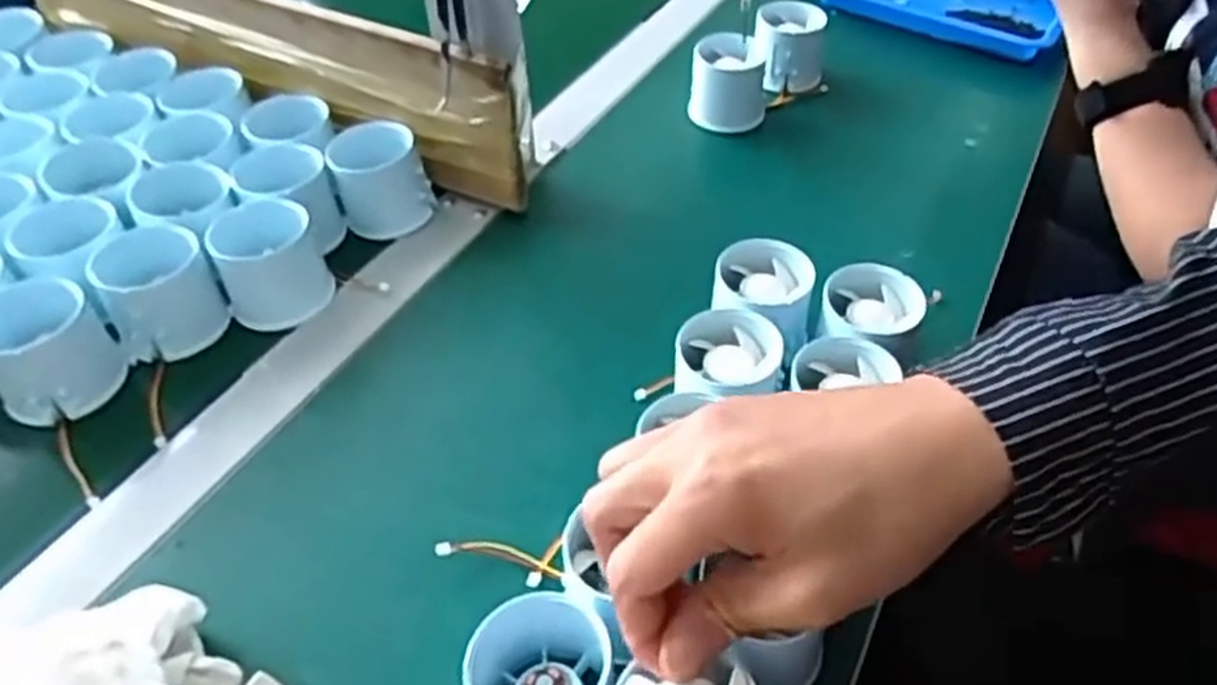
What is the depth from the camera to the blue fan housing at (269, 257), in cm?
50.5
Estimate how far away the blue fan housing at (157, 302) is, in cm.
48.4
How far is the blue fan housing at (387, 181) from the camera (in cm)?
56.0
